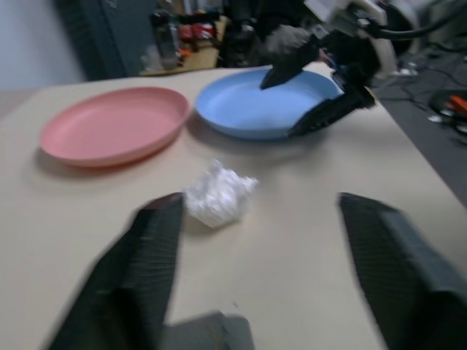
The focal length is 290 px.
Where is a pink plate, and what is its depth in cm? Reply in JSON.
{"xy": [96, 122], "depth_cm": 43.2}
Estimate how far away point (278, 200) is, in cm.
26.9
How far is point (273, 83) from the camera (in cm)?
32.5
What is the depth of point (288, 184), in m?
0.285
